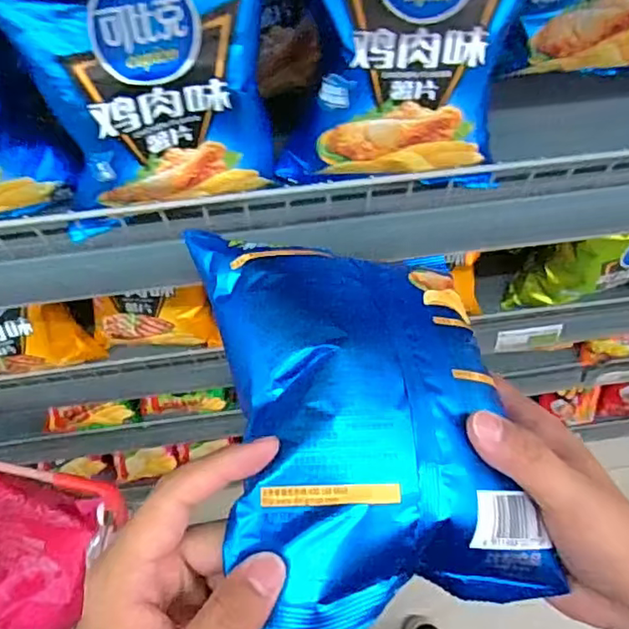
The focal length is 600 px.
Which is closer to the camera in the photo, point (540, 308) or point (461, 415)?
point (461, 415)

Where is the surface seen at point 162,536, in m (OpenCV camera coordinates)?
(-0.057, 0.083, 0.225)

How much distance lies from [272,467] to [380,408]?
0.161ft

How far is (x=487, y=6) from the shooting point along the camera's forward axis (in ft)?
1.107

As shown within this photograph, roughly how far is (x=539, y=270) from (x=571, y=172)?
282mm

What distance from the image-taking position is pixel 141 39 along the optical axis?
1.011 ft

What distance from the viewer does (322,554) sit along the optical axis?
0.785ft

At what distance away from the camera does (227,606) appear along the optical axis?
0.222 metres

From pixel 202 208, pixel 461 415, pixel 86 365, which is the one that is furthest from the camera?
pixel 86 365

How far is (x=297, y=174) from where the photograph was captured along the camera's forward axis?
0.440 metres

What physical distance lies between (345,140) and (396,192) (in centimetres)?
6.6

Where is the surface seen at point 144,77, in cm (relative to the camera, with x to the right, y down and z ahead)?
(-9.3, -13.0, 31.8)

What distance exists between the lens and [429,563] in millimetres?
258

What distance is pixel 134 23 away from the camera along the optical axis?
0.304 meters

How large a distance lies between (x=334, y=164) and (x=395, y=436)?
22.7 centimetres

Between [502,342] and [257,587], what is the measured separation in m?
0.602

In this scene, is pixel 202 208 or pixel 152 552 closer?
pixel 152 552

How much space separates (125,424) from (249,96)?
0.743 meters

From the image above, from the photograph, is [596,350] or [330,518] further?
[596,350]

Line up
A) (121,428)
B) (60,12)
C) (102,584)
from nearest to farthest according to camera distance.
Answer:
(102,584) < (60,12) < (121,428)

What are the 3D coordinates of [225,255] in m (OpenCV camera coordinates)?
(-0.044, -0.029, 0.293)

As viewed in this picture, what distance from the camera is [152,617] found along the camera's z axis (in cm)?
22.1

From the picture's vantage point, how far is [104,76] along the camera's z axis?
31.6cm
